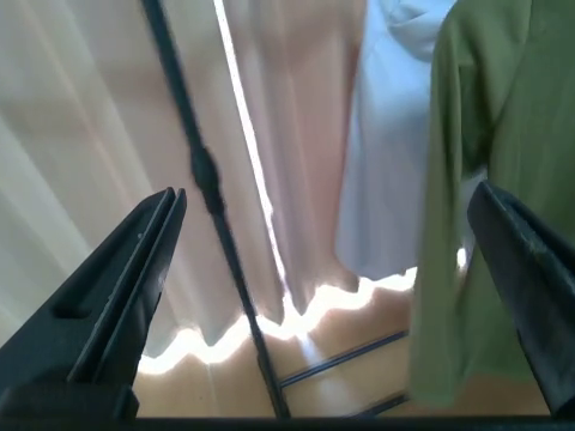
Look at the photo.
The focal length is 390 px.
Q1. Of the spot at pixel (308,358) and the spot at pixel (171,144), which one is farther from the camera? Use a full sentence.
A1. Between the spot at pixel (171,144) and the spot at pixel (308,358), the one lying at greater depth is the spot at pixel (308,358).

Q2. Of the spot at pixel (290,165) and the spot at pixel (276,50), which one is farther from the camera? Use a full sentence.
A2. Between the spot at pixel (276,50) and the spot at pixel (290,165), the one lying at greater depth is the spot at pixel (290,165).

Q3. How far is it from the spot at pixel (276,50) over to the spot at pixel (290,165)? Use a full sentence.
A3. The Euclidean distance from the spot at pixel (276,50) to the spot at pixel (290,165) measures 25 centimeters.

